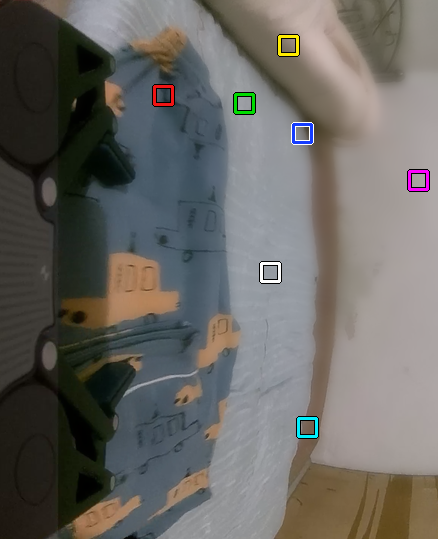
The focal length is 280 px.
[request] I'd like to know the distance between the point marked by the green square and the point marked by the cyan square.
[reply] 110.1cm
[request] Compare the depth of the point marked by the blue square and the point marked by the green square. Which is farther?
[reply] The point marked by the blue square
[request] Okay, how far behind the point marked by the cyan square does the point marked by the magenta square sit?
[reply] 18.9cm
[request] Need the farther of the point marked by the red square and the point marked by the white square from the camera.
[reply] The point marked by the white square
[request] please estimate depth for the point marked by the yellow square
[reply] 33.1cm
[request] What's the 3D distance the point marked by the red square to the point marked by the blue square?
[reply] 54.2cm
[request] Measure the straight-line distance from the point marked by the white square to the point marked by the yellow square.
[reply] 37.0cm
